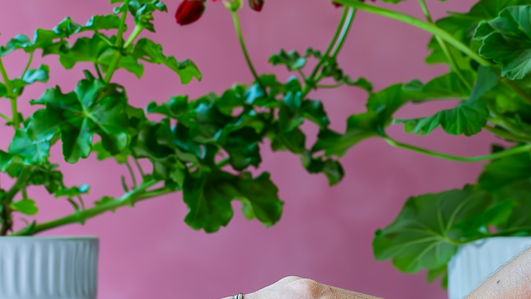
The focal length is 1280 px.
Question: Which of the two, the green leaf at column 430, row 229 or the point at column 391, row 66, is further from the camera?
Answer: The point at column 391, row 66.

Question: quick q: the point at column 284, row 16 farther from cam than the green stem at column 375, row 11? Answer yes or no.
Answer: Yes.

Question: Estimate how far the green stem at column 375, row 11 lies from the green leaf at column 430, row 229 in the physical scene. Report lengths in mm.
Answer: Roughly 147 millimetres.

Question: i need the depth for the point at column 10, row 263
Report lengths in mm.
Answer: Roughly 683 millimetres.

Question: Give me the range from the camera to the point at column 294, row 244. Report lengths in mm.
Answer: Roughly 934 millimetres.

